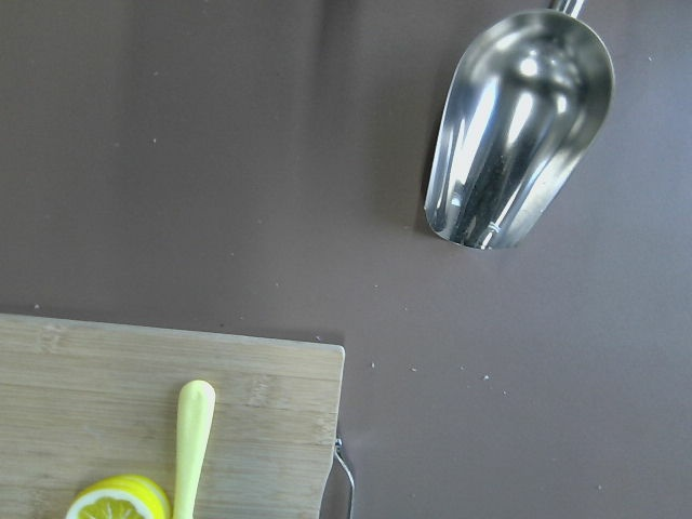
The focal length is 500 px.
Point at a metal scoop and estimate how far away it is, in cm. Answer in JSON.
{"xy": [530, 94], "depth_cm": 31.5}
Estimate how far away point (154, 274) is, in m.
0.333
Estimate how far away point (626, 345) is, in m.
0.358
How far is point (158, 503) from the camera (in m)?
0.316
